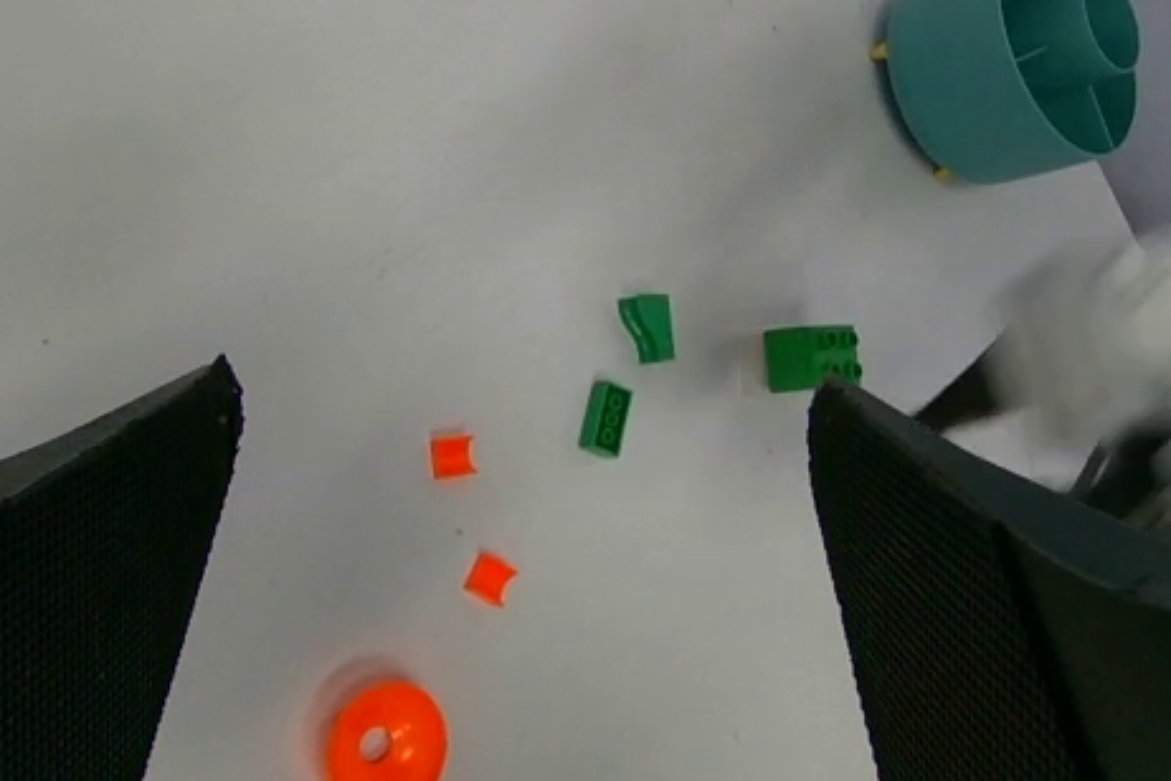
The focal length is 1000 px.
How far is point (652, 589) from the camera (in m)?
0.46
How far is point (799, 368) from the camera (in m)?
0.49
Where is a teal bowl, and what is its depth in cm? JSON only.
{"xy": [1017, 49], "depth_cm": 57.7}
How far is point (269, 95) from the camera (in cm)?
39.4
